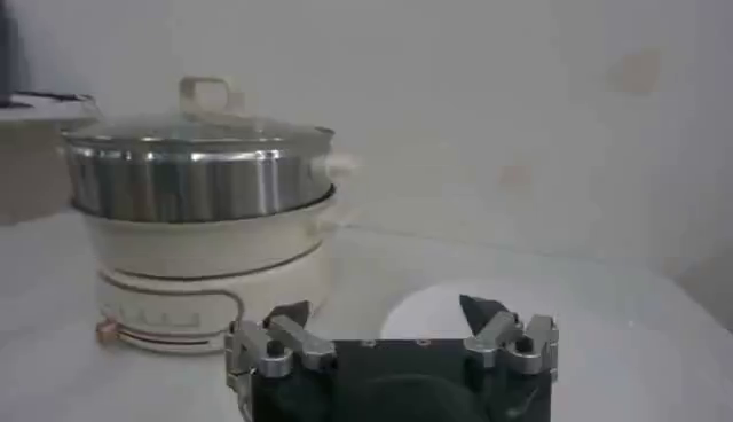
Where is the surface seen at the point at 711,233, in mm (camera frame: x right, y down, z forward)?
(568, 28, 611)

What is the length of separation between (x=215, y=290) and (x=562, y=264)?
0.569 metres

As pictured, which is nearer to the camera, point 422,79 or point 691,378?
point 691,378

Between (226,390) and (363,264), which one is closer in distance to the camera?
(226,390)

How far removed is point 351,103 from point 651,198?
1.827ft

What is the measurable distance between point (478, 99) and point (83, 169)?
0.580m

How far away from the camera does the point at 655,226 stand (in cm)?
63.1

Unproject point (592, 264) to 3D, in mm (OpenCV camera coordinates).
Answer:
(398, 85, 659)

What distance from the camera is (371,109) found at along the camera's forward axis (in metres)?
0.725

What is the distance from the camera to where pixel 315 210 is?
0.407 m

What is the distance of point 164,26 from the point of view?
2.662 feet

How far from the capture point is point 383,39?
26.98 inches

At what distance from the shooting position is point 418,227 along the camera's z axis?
2.459ft

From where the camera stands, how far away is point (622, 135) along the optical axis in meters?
0.609

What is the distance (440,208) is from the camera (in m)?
0.727

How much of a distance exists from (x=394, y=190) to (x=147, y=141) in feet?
1.604

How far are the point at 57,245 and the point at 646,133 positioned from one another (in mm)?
1029

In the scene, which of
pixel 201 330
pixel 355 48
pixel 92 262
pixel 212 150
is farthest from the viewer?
pixel 355 48

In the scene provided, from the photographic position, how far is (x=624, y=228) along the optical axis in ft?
2.116

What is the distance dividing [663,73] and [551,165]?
0.206 m

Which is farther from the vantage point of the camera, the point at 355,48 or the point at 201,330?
the point at 355,48

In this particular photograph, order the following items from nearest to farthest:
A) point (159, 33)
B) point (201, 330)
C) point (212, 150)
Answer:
point (212, 150) → point (201, 330) → point (159, 33)

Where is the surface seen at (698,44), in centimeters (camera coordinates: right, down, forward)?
(48.9, -25.6, 55.0)
